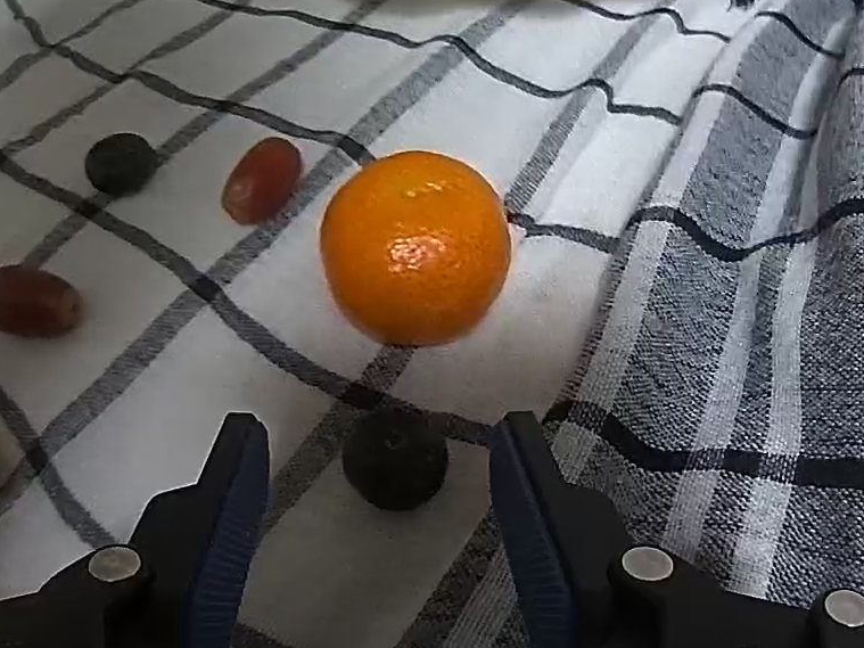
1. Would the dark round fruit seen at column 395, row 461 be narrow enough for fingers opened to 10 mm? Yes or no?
no
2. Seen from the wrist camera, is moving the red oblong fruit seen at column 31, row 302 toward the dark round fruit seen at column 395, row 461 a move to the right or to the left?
right
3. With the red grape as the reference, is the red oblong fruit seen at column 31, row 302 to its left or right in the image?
left
